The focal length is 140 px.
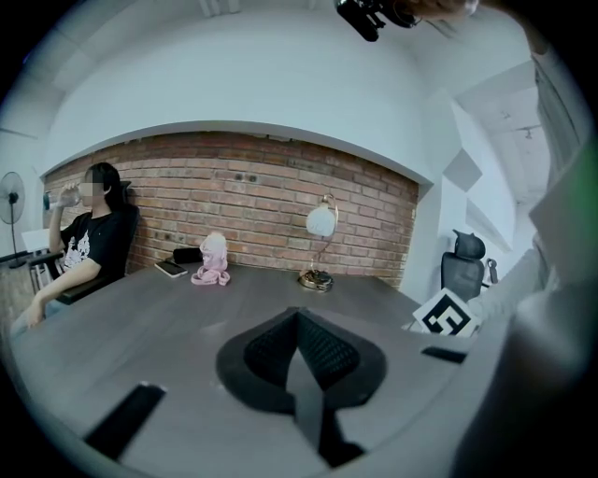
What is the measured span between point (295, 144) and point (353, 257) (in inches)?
27.58

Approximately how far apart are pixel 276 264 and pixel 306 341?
652 millimetres

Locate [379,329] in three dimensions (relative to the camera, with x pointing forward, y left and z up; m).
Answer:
(0.343, -0.245, -0.270)

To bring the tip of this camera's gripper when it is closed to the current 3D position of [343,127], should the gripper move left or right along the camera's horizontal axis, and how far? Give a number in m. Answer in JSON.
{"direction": "right", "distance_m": 0.204}

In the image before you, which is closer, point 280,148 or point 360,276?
point 280,148

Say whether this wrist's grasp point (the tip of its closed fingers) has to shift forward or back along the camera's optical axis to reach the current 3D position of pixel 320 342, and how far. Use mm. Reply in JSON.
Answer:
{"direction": "back", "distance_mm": 37}

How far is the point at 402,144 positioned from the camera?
1.939 ft

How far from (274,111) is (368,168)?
587 millimetres

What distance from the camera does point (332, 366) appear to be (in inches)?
2.47

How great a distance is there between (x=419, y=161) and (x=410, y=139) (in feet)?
0.455

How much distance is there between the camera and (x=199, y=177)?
605mm

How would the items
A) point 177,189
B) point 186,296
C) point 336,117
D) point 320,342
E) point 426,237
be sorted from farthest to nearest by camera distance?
point 426,237
point 177,189
point 336,117
point 186,296
point 320,342

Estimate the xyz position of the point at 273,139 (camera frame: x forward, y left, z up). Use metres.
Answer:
(0.631, 0.127, 0.516)

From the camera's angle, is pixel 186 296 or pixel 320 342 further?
pixel 186 296

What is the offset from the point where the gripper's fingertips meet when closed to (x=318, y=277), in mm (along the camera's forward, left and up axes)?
(501, -82, -119)

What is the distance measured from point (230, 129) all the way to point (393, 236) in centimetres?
110.9

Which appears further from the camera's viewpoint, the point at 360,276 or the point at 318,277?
the point at 360,276

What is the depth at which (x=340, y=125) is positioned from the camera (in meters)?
0.535

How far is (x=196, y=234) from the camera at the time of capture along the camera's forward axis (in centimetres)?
64.3

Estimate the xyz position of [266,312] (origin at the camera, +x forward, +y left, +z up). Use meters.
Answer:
(0.376, 0.090, -0.213)

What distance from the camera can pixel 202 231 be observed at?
0.645 meters

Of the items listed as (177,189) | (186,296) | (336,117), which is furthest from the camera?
(177,189)

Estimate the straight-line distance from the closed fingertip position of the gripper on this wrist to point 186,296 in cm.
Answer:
43.6

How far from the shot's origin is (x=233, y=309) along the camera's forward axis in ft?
1.162

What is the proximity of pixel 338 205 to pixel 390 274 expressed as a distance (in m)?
0.600

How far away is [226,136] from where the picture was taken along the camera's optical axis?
59.2cm

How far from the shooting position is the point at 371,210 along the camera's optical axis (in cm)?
76.0
